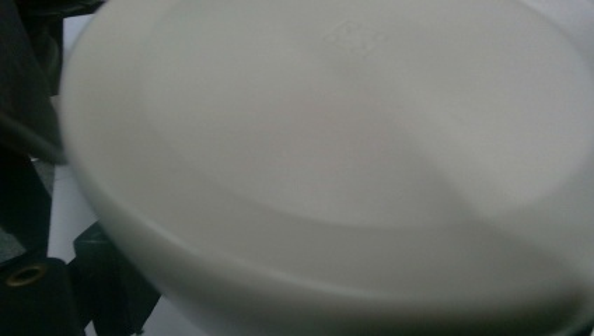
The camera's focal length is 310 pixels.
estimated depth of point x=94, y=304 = 63 mm
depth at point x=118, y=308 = 63 mm
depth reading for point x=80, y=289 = 64 mm
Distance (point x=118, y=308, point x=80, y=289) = 9 mm
